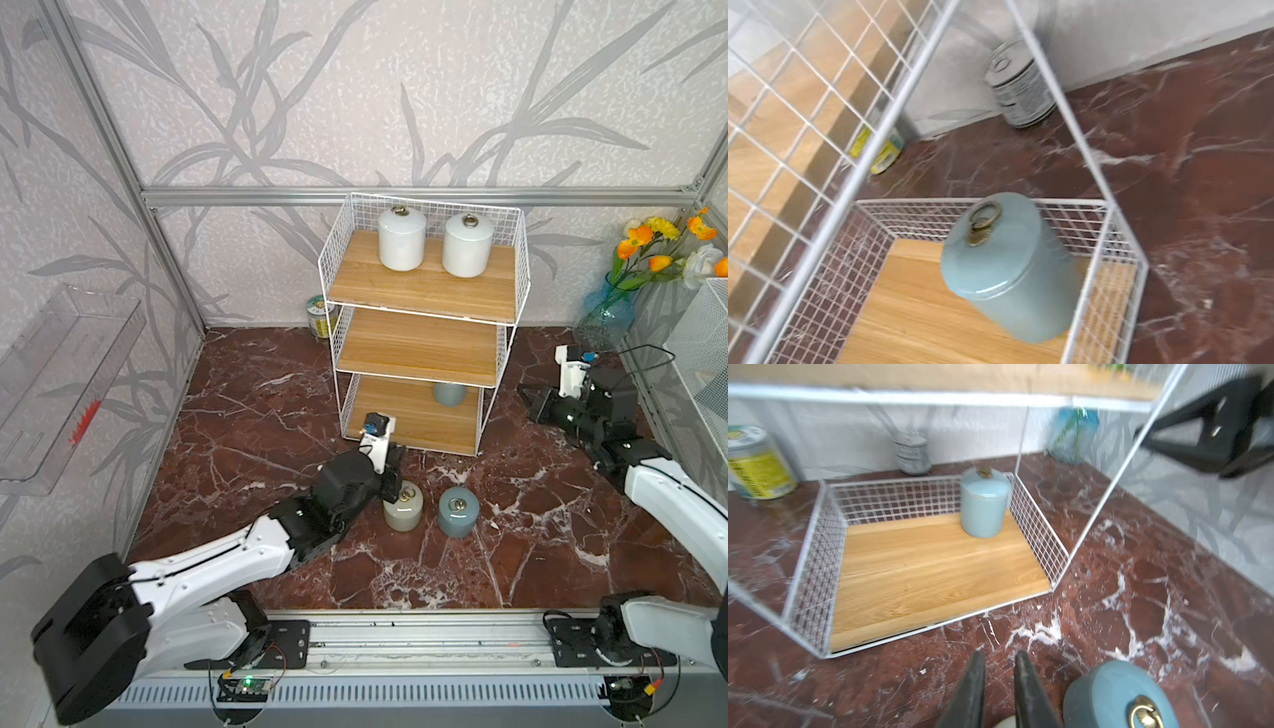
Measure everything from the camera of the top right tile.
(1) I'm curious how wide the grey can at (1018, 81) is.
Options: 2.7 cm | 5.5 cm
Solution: 5.5 cm
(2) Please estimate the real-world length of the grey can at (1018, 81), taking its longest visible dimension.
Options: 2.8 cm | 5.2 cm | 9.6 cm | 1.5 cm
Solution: 9.6 cm
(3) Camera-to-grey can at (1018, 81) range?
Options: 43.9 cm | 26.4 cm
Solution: 43.9 cm
